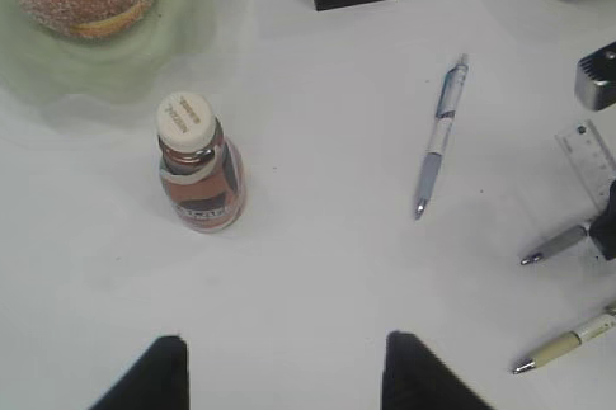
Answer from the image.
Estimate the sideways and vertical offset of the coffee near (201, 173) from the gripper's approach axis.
Left: 0.048 m / down: 0.040 m.
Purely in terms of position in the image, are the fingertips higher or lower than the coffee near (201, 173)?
Lower.
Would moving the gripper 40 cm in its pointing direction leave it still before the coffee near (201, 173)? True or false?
False.
